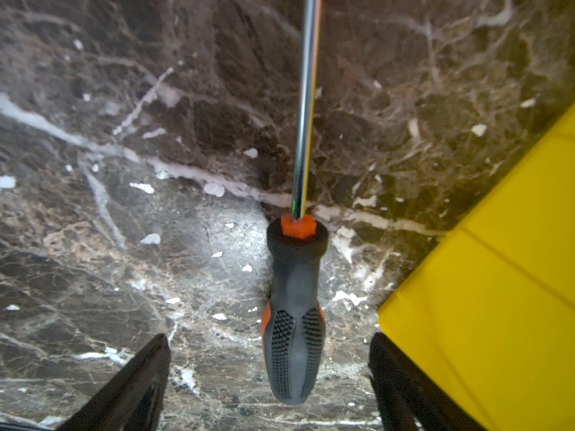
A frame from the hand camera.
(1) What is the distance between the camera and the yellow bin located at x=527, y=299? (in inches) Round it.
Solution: 4 inches
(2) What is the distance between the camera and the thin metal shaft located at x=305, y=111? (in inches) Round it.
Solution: 3 inches
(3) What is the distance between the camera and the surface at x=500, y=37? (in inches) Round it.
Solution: 4 inches
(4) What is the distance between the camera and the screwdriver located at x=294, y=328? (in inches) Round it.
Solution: 4 inches
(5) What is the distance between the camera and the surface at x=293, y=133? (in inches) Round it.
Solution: 4 inches
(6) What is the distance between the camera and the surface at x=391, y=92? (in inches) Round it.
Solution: 4 inches
